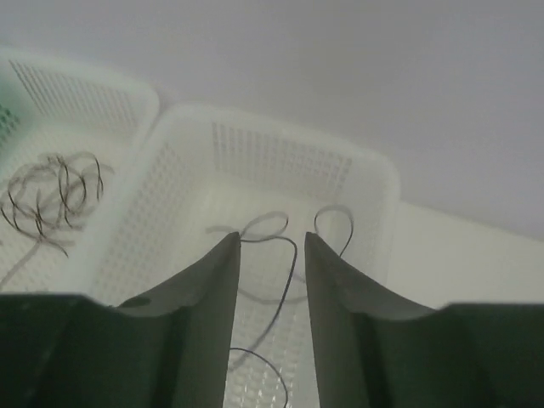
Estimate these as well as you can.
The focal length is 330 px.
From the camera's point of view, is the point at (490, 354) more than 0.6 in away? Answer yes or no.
yes

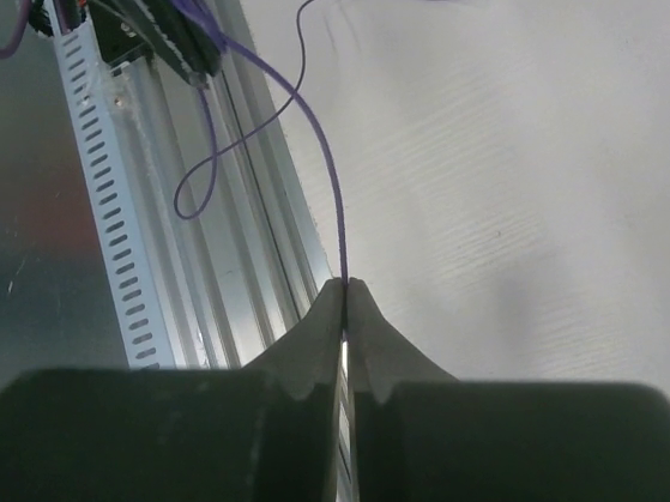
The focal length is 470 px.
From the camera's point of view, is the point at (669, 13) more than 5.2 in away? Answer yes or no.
yes

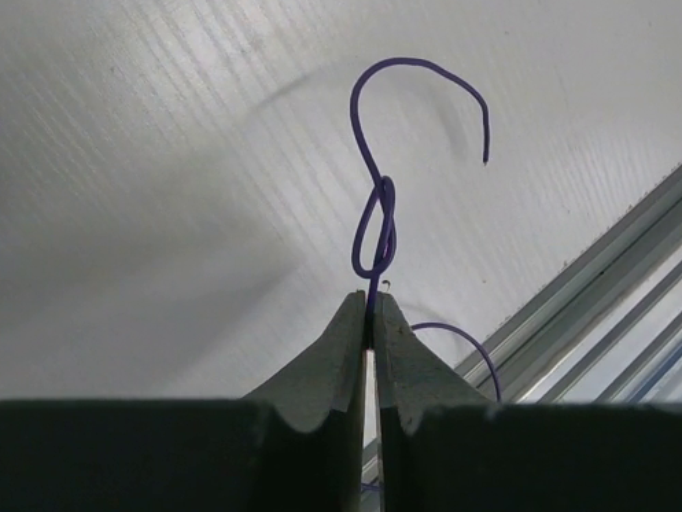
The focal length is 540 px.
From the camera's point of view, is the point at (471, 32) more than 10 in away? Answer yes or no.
no

